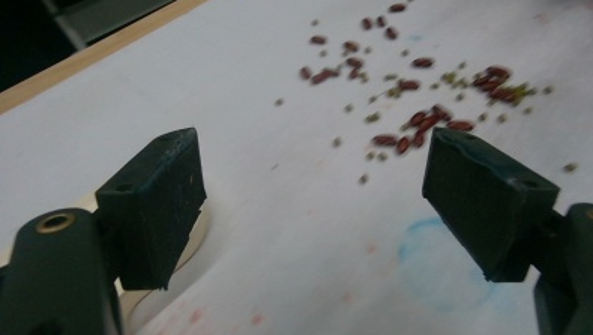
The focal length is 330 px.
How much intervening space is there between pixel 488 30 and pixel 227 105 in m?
0.234

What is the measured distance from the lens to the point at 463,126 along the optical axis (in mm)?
211

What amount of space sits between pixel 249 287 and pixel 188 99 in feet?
0.596

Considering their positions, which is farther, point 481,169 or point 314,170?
point 314,170

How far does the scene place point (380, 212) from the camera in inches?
7.30

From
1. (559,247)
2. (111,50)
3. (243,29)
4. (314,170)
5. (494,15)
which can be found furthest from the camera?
(111,50)

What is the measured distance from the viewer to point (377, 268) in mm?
166

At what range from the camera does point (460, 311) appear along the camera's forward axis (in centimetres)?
14.7

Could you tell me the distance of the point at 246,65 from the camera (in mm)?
305

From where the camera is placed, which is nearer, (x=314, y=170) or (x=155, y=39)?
(x=314, y=170)

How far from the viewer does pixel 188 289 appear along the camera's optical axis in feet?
0.572

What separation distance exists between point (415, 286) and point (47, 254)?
5.84 inches

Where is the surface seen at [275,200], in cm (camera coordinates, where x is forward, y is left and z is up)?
(20.2, 1.3, -2.0)

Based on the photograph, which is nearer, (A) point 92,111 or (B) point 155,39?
(A) point 92,111

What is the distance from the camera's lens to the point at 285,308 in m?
0.160

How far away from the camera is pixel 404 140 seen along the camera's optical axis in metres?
0.213

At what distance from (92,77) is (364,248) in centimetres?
32.7

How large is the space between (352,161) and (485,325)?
4.42 inches

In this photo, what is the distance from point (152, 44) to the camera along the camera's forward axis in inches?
14.27

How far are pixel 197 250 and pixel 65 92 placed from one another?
0.256 m

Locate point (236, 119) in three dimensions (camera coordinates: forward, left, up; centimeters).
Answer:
(25.8, 4.7, 3.8)

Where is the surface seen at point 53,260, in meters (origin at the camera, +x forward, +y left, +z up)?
(0.059, 0.045, -0.017)

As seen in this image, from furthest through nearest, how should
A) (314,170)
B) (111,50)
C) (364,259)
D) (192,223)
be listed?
(111,50), (314,170), (364,259), (192,223)
